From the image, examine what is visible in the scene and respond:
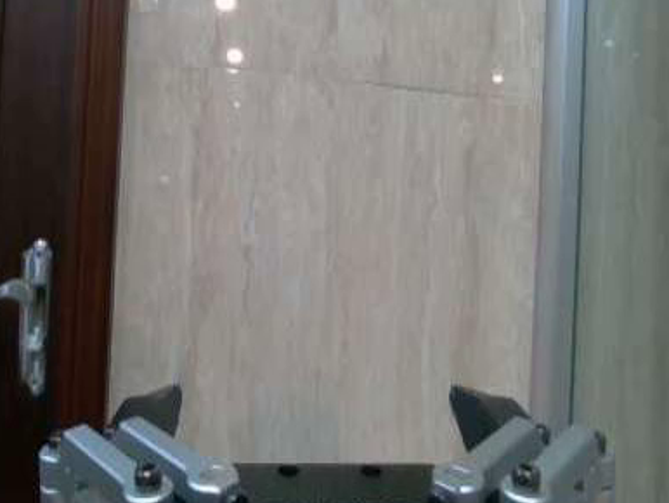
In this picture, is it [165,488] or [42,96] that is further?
[42,96]

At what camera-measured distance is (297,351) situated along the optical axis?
651 millimetres

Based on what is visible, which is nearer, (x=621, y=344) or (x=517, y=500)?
(x=517, y=500)

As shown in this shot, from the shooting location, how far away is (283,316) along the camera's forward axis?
64.8cm

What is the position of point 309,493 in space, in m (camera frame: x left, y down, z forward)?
(0.006, 0.042, 0.133)

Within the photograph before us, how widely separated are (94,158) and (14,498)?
36.0 cm

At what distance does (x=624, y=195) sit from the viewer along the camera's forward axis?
0.69 m

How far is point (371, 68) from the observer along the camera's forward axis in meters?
0.66

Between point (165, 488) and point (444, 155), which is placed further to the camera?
point (444, 155)

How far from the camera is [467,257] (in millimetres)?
682

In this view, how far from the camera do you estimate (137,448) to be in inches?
5.55

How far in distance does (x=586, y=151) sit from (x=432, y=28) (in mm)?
207

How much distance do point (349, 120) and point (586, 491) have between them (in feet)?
1.74

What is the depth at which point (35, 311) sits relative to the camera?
2.231 ft

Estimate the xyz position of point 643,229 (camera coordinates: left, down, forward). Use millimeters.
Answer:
(-372, -22, 706)

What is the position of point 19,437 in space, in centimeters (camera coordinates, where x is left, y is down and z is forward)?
(40.2, 17.8, 69.2)

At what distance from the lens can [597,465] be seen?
15.6 centimetres

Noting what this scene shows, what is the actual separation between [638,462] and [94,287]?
662 millimetres

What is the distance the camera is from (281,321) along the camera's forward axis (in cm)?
64.8

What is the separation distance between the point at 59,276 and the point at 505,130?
53.2 centimetres

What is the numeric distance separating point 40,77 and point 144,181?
207 mm
